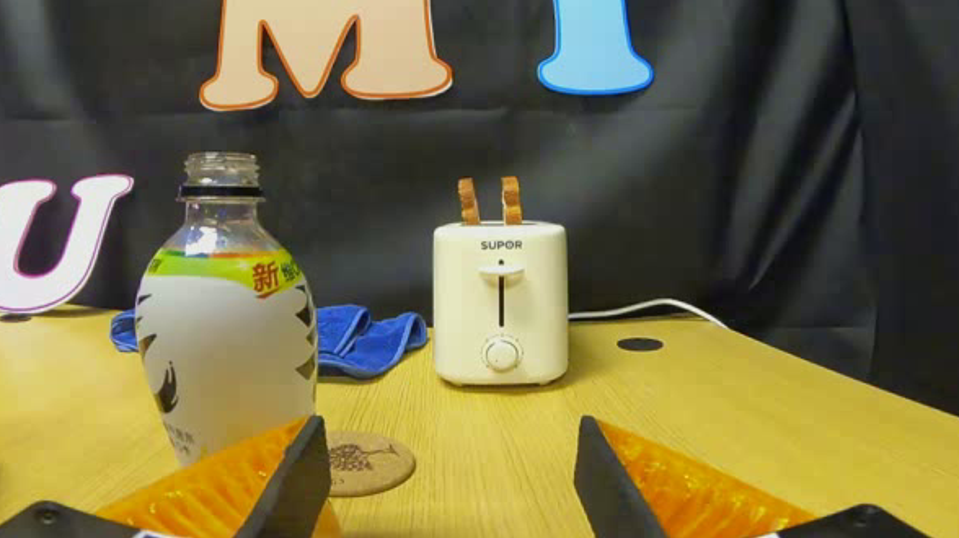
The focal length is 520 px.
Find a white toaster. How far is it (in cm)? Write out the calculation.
Location: (501, 264)
Edge pixels: (433, 303), (566, 303)
Span in the image = 566 - 433 = 133 px
Actual span ~ 12.6 cm
Depth = focal length * actual span / span in the image = 520 * 12.6 / 133 = 49.3 cm
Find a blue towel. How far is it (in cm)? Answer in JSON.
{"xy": [364, 341], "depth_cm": 56.0}
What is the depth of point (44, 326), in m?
0.546
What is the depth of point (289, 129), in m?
0.725
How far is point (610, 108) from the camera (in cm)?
72.6
